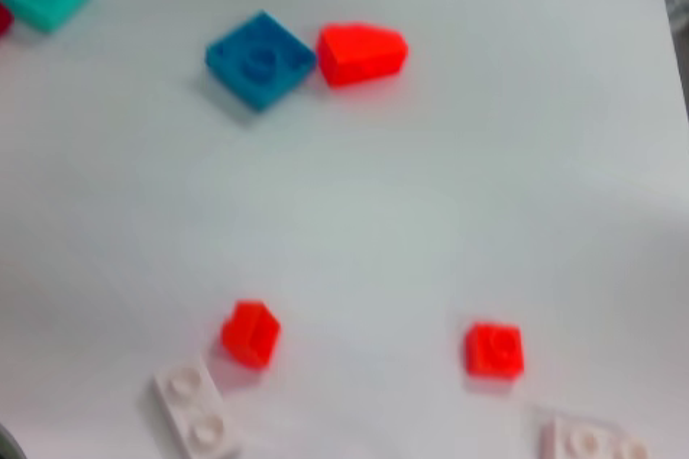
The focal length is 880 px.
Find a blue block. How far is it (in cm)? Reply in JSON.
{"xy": [258, 60], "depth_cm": 34.4}
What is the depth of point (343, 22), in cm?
37.4
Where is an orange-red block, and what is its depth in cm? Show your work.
Location: (355, 52)
Endpoints: (319, 59), (404, 40)
Span in the image = sqrt((404 - 319)^2 + (59 - 40)^2) = 87 px
Real span: about 3.5 cm
Distance = focal length * real span / span in the image = 880 * 3.5 / 87 = 35.4 cm
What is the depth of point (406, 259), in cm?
31.3
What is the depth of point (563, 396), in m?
0.293
